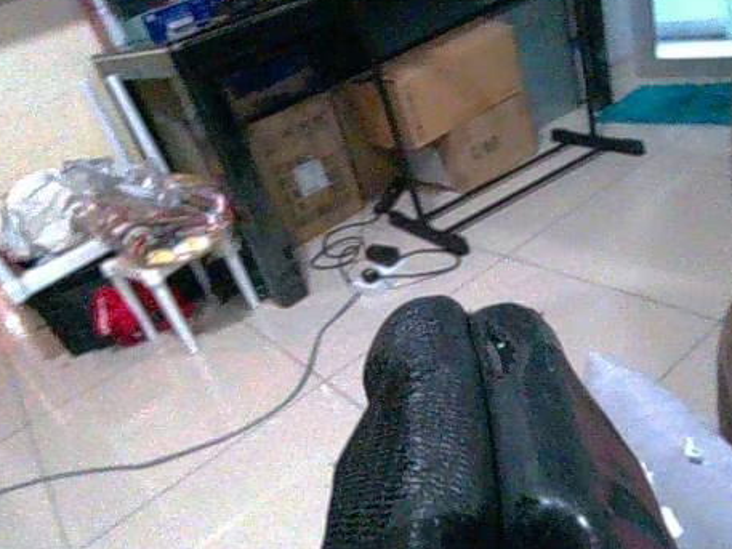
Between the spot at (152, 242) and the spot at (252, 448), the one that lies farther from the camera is the spot at (152, 242).
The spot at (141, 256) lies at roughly 1.6 metres from the camera.
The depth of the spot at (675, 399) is 0.6 metres.
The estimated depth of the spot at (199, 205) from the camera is 1.6 metres.
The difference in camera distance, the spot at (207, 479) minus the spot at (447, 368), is 1.2 metres.
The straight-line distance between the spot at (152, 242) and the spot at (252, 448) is 0.6 metres.
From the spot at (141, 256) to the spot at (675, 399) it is 1.3 metres.
